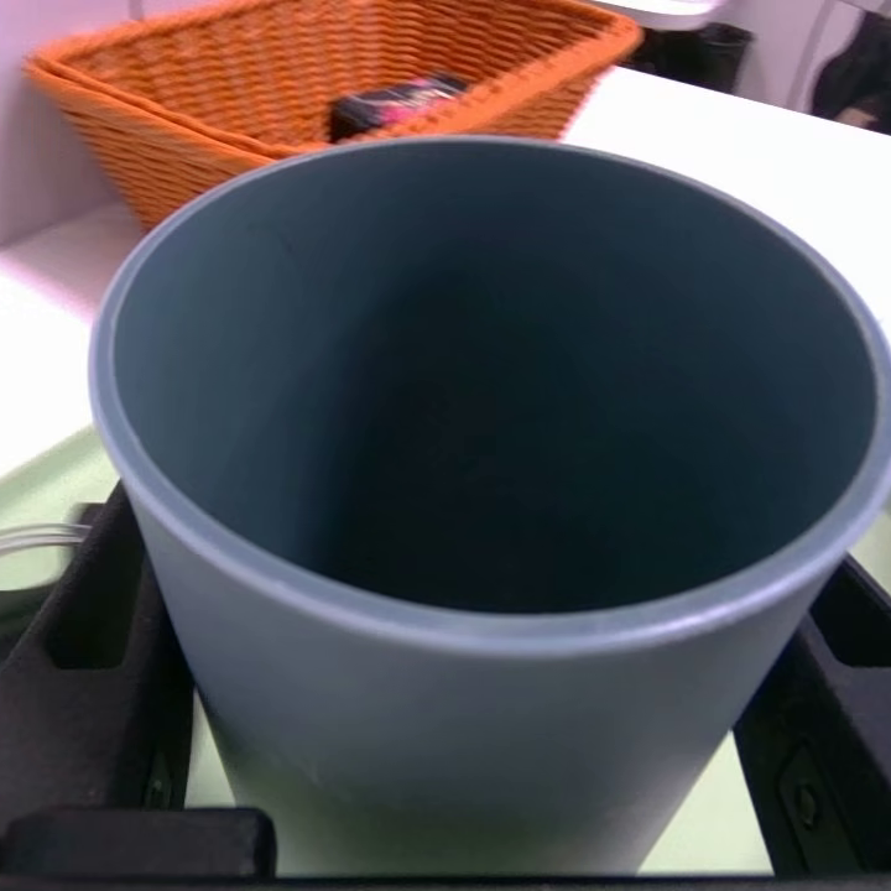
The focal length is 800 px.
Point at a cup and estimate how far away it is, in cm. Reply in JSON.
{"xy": [495, 385], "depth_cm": 11.7}
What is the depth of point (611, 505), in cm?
11.5
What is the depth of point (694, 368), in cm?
9.5
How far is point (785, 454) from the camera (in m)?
0.083
